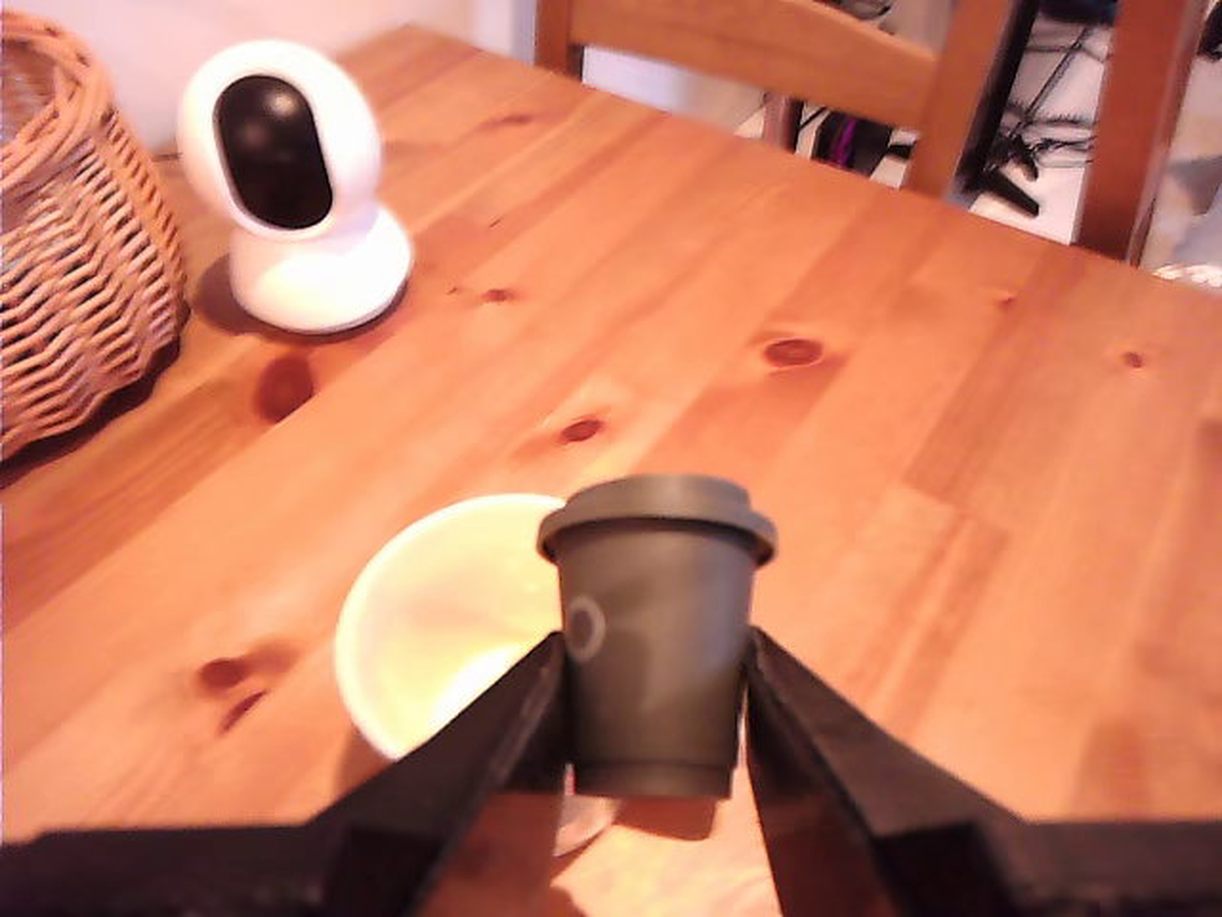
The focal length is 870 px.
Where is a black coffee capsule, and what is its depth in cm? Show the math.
Location: (653, 619)
Endpoints: (656, 474), (656, 797)
Apparent span = 797 - 474 = 323 px
Physical span ≈ 4.1 cm
Distance from the camera = focal length · physical span / apparent span = 870 · 4.1 / 323 = 11.0 cm
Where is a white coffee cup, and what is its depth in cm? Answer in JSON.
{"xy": [436, 627], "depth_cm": 26.0}
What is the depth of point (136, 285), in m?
0.353
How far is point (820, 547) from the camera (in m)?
0.333
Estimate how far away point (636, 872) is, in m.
0.258
